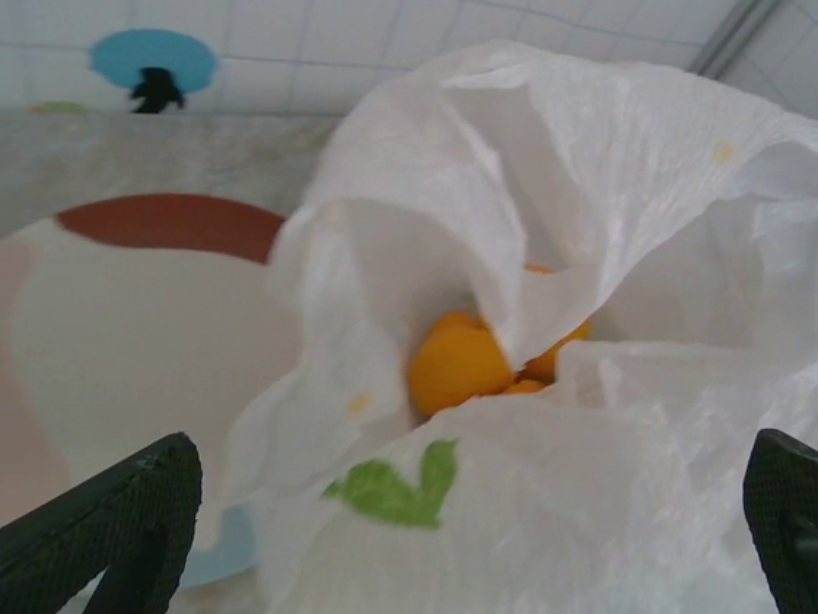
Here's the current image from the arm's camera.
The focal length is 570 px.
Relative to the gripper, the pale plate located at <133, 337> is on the left.
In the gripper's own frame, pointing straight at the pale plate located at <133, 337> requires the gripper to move down.
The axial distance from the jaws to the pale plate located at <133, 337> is 20.6 centimetres.
